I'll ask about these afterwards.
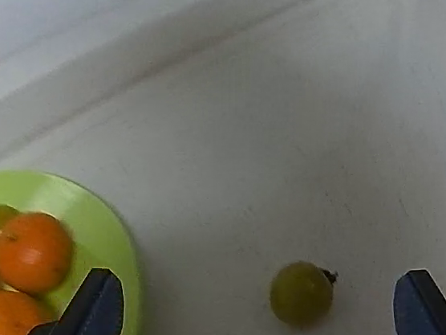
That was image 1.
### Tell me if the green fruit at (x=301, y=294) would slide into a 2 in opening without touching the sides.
Yes

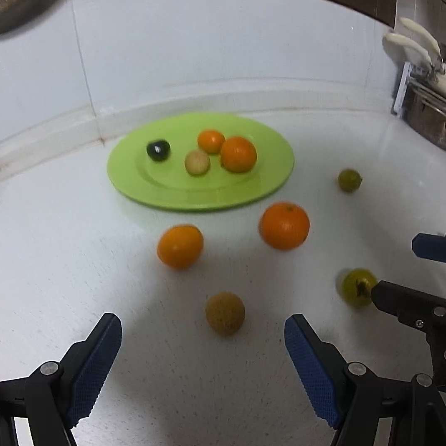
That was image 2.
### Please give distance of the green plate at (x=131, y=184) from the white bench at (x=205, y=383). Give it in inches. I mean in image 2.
7.8

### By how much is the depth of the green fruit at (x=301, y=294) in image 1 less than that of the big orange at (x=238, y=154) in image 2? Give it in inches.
2.0

